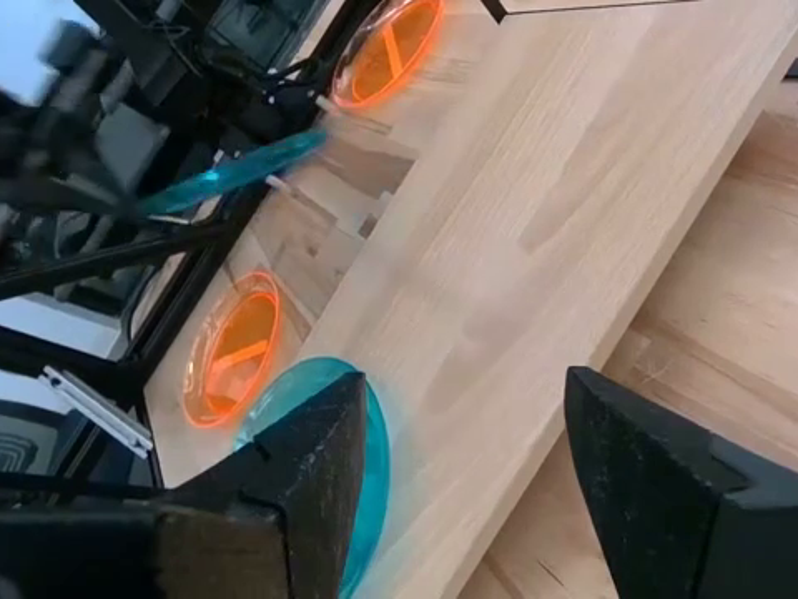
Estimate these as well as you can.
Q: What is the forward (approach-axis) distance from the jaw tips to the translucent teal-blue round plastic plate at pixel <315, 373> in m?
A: 0.215 m forward.
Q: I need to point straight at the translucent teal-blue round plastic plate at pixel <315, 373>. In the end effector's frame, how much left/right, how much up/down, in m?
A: It's 0.077 m left and 0.112 m down.
